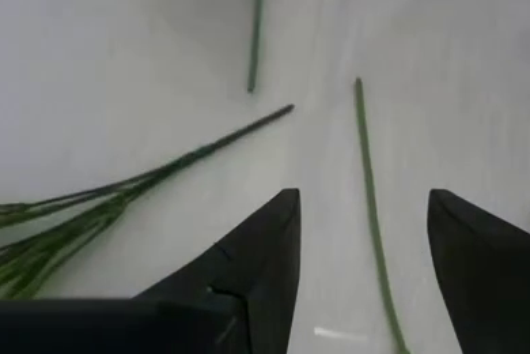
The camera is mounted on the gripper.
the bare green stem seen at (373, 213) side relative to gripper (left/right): right
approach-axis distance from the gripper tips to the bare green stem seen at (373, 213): 16.4 cm
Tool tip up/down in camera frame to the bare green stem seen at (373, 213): down
